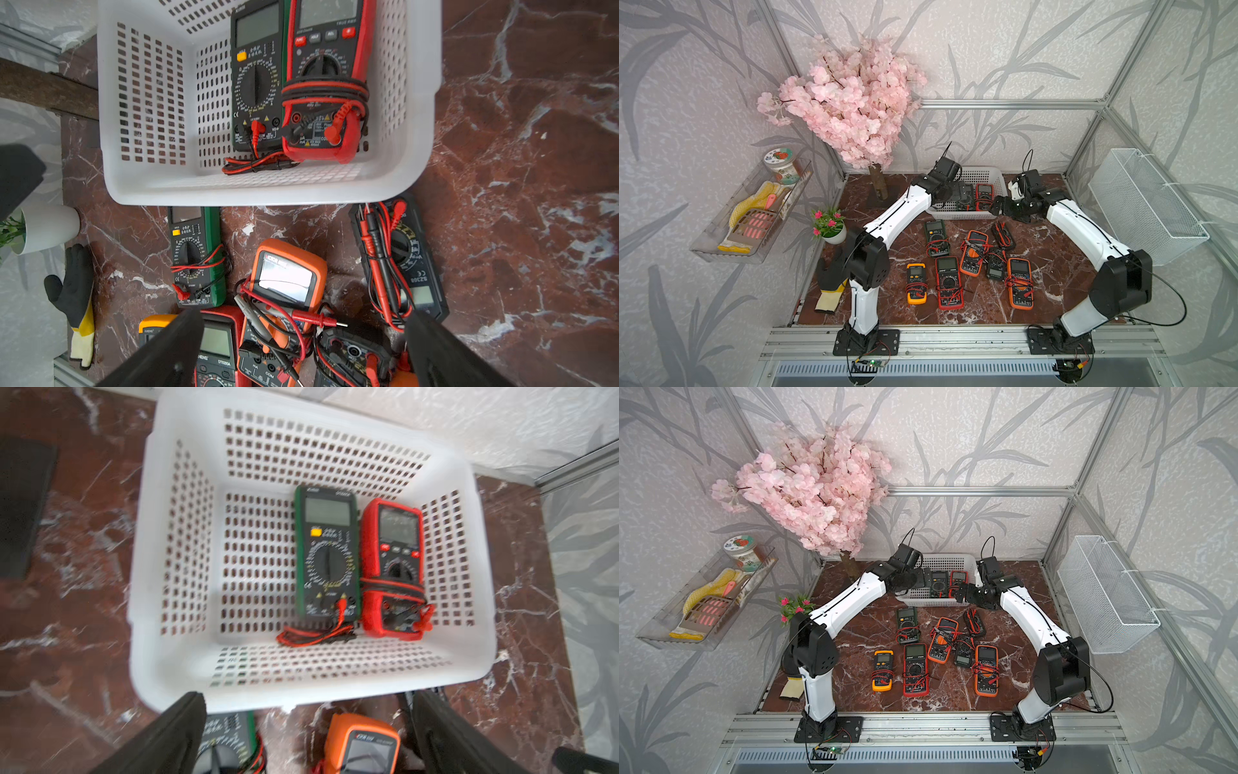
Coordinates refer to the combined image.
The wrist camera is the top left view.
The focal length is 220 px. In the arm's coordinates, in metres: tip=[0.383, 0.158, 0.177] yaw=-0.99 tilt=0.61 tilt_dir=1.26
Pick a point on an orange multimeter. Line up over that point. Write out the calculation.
Orange multimeter: at (287, 278)
Going straight down, the gripper lands at: (358, 247)
Error right in the image ≈ -0.070 m
Error up in the image ≈ -0.033 m
Image right, in the arm's axes = (cos(yaw), sin(yaw)) = (cos(-0.99), sin(-0.99)) = (0.549, -0.836)
Image up, in the arm's axes = (-sin(yaw), cos(yaw)) = (0.836, 0.549)
Move = error right * image right + error up * image up = -0.070 * (0.549, -0.836) + (-0.033) * (0.836, 0.549) = (-0.066, 0.040) m
Goal = tip + move = (0.383, 0.158) + (-0.066, 0.040) = (0.317, 0.198) m
Length of the move = sqrt((-0.066)^2 + 0.040^2) = 0.077 m
Already lined up (within 0.02 m)? 0.077 >= 0.02, so no
